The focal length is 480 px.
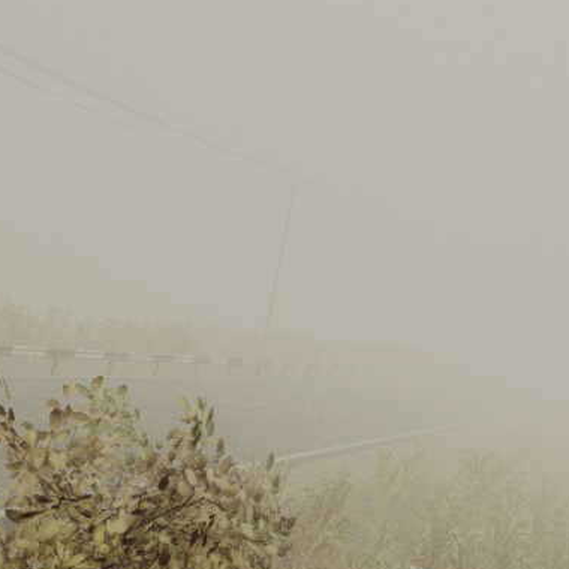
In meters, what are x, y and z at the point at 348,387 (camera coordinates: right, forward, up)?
(3.46, 25.82, -5.59)

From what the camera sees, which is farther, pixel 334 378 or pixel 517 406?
pixel 517 406

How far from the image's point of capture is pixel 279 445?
13.9m

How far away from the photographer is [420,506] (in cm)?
1207

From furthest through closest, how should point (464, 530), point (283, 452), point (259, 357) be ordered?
point (259, 357)
point (283, 452)
point (464, 530)

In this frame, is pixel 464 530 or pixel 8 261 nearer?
pixel 464 530

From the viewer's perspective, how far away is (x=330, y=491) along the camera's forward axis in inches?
401

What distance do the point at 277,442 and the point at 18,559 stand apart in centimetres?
1100

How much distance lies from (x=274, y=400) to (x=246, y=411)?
259cm

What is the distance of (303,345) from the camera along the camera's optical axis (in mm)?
30108

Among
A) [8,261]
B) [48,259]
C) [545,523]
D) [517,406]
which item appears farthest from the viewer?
[48,259]

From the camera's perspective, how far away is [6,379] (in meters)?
13.9

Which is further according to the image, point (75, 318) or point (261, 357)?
point (75, 318)

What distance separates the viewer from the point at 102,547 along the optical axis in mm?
3526

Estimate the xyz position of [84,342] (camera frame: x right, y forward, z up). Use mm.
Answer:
(-8335, 20163, -2459)

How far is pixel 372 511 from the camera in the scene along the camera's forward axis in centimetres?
1111

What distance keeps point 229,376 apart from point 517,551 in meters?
15.3

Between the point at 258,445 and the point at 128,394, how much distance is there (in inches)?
179

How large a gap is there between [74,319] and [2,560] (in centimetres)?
2934

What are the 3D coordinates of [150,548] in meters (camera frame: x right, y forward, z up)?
(-1.13, 4.07, -2.24)

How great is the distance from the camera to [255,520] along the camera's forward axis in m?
4.39
